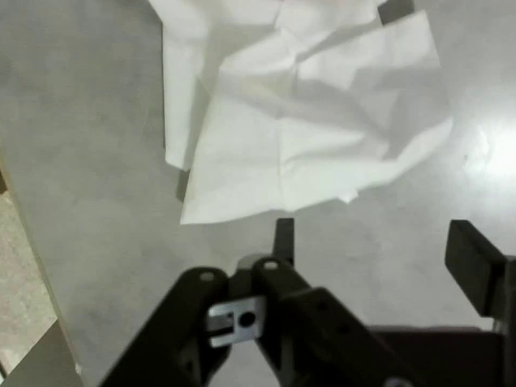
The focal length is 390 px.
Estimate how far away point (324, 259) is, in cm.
38.5
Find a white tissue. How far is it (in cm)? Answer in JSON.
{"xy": [325, 117], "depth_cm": 27.1}
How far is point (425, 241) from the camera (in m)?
0.351
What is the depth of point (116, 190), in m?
0.387
